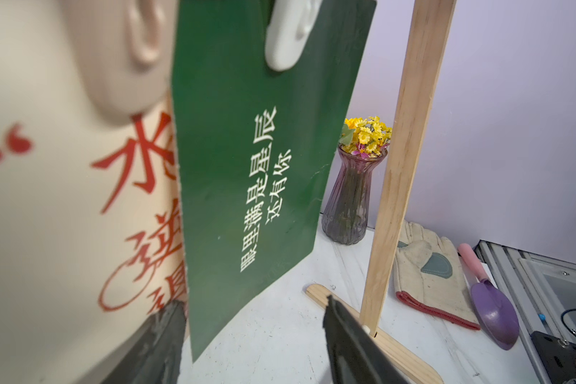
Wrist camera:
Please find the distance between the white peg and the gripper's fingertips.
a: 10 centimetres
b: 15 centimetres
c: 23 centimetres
a
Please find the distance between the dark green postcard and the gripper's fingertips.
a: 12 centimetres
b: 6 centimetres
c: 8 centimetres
b
